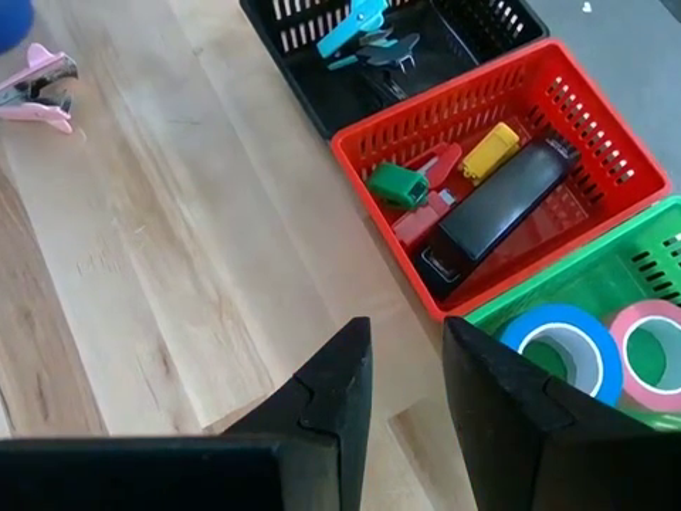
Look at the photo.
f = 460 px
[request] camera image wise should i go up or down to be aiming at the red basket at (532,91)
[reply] up
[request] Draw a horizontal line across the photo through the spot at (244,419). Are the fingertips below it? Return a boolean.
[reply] False
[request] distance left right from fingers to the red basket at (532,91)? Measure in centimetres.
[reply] 9.3 right
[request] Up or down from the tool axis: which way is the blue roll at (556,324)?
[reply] down
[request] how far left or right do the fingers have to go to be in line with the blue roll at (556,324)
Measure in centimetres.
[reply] 7.9 right
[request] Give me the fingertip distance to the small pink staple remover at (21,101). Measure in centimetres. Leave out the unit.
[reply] 31.5
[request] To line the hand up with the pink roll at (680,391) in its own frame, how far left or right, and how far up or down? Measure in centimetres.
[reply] 15.0 right, then 9.3 down
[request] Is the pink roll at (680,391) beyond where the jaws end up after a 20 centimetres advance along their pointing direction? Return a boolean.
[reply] False
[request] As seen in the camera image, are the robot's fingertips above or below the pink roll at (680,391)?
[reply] Above
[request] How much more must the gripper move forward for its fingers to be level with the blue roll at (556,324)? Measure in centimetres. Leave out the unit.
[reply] 9.9
